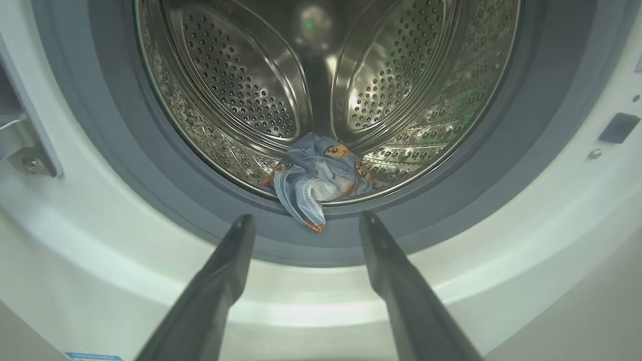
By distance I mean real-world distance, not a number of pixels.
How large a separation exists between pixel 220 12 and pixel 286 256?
1.353 ft

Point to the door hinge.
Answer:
(9, 142)

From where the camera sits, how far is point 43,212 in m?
0.172

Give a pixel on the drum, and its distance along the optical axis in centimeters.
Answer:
(240,82), 49.7 centimeters

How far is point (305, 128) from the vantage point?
552mm

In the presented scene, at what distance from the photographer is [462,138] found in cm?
26.8

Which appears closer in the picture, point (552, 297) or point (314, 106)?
point (552, 297)

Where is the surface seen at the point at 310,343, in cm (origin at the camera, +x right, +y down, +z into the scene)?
(-1.3, 18.8, 29.4)

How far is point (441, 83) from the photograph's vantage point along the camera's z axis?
1.577 ft

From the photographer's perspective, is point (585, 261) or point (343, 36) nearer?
point (585, 261)

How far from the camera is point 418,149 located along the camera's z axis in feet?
1.517

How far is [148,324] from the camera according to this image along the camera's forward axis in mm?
243

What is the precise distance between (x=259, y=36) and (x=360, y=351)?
0.505m

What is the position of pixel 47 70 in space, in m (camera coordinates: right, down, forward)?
(-0.145, -0.059, 0.130)

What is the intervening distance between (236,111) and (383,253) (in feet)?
1.656

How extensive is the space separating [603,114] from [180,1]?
0.525 metres

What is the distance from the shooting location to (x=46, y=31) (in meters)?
0.120

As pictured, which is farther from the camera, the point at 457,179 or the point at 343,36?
the point at 343,36

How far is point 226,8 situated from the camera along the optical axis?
419 mm

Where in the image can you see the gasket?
[156, 179]
